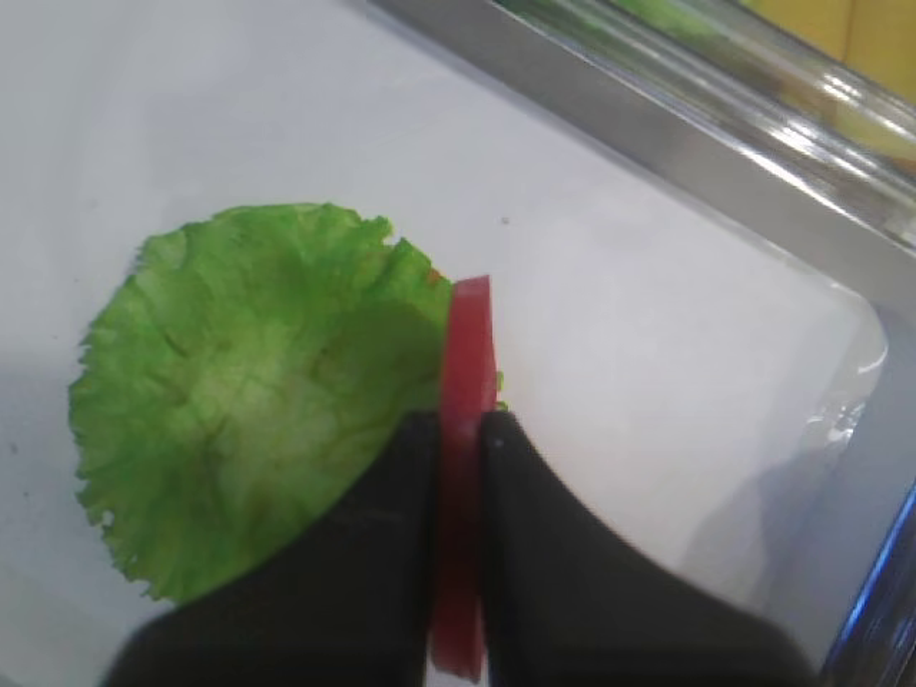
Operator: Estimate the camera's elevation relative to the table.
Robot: About 21.6 cm.
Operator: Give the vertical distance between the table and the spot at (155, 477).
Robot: About 1.9 cm.
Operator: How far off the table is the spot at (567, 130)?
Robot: About 0.0 cm.
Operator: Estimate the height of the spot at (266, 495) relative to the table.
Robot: About 1.9 cm.
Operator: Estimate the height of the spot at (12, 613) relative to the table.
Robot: About 0.0 cm.
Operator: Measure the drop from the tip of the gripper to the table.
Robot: About 9.2 cm.
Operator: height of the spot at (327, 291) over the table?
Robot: About 2.1 cm.
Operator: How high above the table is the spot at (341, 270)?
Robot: About 2.2 cm.
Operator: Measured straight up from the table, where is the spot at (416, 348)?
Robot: About 2.1 cm.
